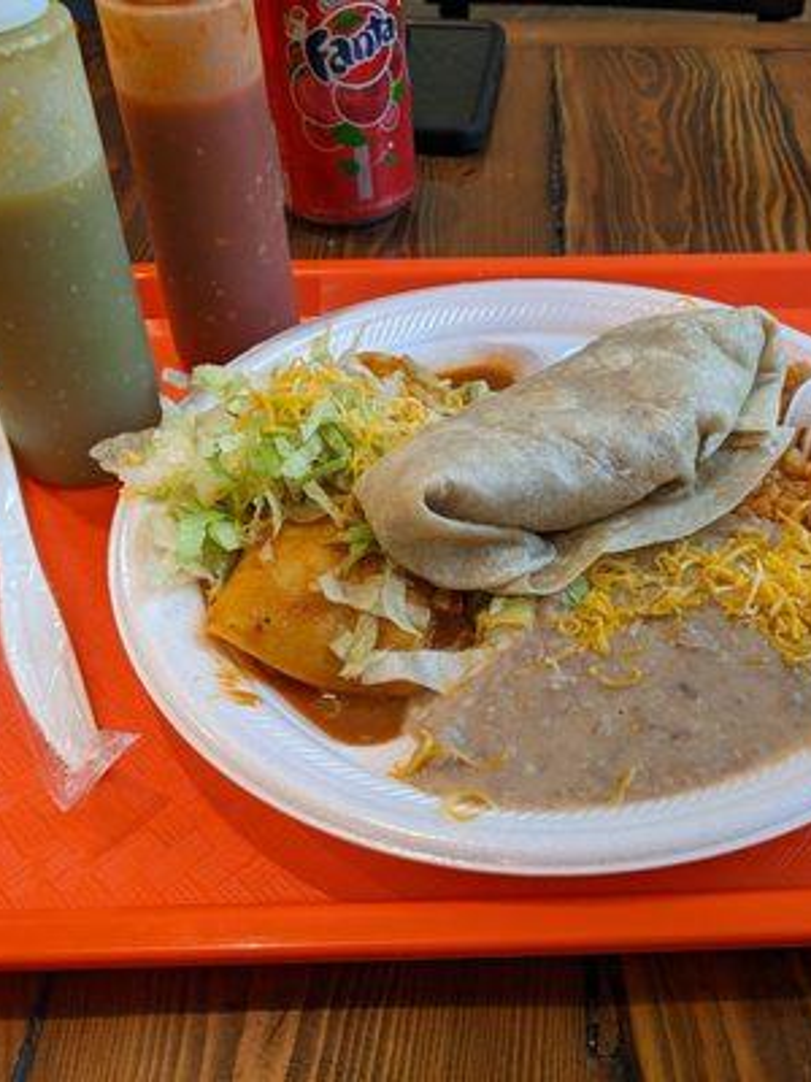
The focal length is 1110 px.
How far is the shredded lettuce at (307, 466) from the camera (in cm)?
34.7
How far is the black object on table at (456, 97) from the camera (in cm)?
63.0
